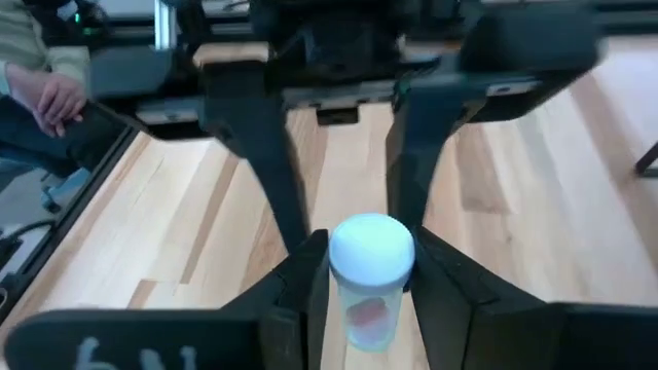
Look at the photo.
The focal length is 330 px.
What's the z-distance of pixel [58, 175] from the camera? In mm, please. 919mm
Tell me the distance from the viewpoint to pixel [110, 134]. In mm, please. 912mm
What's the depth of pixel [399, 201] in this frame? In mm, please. 126mm
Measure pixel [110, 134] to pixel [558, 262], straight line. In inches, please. 41.2in
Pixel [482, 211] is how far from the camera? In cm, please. 28.8cm
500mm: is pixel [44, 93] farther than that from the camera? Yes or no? yes
